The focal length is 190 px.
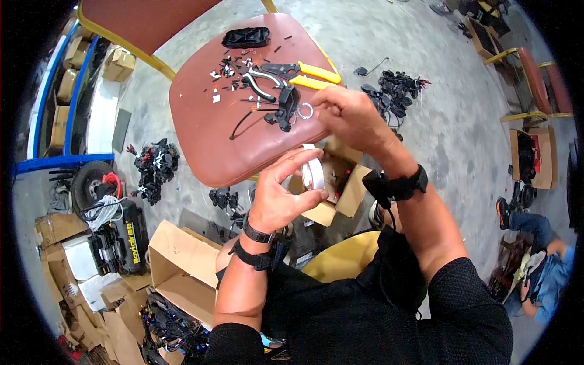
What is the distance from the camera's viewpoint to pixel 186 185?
2.856ft

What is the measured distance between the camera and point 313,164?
266 mm

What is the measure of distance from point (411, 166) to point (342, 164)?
0.517m

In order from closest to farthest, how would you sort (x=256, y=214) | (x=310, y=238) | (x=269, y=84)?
(x=256, y=214) → (x=269, y=84) → (x=310, y=238)

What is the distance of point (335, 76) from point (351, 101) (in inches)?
4.94

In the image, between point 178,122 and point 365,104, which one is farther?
point 178,122

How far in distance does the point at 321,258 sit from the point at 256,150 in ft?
1.356

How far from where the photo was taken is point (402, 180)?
247 millimetres

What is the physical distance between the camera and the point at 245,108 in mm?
341

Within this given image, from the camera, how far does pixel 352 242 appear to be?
568 mm

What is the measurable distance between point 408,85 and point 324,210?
27.20 inches

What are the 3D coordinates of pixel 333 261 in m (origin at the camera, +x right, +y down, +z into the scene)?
(0.116, 0.239, 0.553)

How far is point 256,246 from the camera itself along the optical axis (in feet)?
0.903

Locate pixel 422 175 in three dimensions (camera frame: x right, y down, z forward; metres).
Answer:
(0.188, -0.015, 0.234)

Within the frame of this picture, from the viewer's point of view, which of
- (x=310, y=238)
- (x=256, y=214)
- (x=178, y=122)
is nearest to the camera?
(x=256, y=214)

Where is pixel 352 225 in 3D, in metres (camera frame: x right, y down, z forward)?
(0.249, 0.176, 0.795)

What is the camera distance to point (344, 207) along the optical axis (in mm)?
672

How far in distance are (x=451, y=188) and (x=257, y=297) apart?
935mm

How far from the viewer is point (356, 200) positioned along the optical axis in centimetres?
64.4

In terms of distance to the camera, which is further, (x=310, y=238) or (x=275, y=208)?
(x=310, y=238)

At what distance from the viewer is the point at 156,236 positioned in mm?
644

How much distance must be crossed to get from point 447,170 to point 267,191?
89.6 cm

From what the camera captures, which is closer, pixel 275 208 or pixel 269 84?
pixel 275 208
